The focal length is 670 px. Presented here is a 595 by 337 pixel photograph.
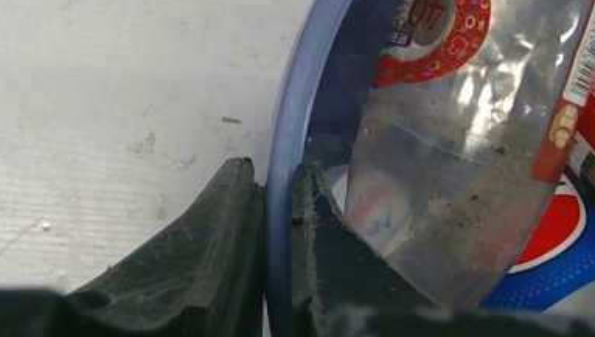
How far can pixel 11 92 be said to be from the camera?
15.14 inches

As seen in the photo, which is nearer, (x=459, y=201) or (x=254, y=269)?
(x=254, y=269)

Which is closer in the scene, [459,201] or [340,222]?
[340,222]

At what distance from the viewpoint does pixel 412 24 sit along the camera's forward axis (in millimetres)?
172

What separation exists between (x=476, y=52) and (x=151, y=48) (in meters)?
0.287

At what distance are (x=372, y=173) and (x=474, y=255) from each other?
34 mm

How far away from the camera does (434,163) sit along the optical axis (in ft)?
0.554

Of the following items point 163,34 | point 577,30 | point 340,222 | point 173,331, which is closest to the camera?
point 173,331

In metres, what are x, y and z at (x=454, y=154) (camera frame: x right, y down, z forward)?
(0.039, -0.004, 0.167)

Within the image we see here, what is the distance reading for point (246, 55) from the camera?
1.406 ft

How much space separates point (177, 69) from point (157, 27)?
0.030 metres

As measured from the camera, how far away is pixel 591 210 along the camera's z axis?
208 millimetres

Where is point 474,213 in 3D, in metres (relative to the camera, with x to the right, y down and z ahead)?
(0.045, 0.011, 0.171)

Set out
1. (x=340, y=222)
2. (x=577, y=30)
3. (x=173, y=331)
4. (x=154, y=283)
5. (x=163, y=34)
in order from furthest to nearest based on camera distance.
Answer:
(x=163, y=34) > (x=577, y=30) > (x=340, y=222) > (x=154, y=283) > (x=173, y=331)

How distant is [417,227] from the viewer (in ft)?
0.567

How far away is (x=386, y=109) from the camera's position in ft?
0.572

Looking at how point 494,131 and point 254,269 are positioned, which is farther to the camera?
point 494,131

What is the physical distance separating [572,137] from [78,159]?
293 millimetres

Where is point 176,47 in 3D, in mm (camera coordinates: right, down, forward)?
(-76, -76, 417)

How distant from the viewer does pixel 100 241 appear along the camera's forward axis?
385 mm

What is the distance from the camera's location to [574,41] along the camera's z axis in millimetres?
163

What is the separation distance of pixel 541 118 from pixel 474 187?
2.4cm

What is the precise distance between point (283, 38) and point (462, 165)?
288mm
